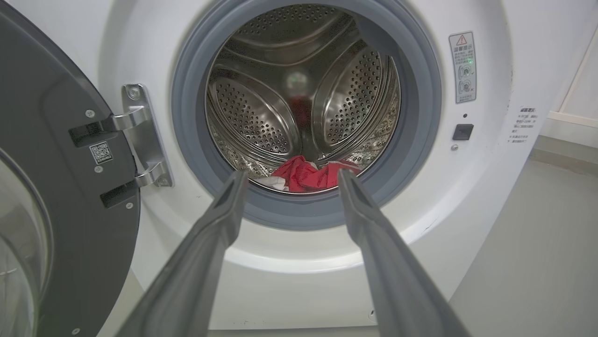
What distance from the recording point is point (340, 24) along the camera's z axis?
0.576 m

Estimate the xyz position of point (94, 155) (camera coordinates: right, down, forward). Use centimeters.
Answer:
(-21.2, -0.8, 23.4)

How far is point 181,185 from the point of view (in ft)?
1.123

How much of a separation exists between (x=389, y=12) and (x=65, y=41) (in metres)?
0.342

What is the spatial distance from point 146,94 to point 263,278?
1.130 feet

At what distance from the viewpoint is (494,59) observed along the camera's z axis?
25.5cm

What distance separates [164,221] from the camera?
35.1 centimetres

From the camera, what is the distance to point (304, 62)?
620 mm

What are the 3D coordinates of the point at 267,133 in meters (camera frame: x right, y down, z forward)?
(-0.094, -0.092, 0.723)

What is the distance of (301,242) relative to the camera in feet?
1.315

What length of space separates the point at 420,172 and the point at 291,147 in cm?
45.8

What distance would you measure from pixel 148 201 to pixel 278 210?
0.195 meters

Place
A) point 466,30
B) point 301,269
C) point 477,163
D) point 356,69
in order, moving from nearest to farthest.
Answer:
point 466,30 → point 477,163 → point 301,269 → point 356,69

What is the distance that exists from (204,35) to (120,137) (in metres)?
0.147

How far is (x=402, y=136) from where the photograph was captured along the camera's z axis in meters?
0.340

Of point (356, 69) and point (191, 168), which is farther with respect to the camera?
point (356, 69)

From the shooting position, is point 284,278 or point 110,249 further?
point 284,278

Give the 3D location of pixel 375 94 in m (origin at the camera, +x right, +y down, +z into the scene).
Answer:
(0.230, -0.202, 0.675)

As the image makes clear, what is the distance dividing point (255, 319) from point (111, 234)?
36.0 cm

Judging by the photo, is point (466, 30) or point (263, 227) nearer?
point (466, 30)

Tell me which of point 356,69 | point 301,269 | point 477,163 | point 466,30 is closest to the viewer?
point 466,30

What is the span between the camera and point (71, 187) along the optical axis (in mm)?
224

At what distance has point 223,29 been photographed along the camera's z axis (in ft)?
0.801
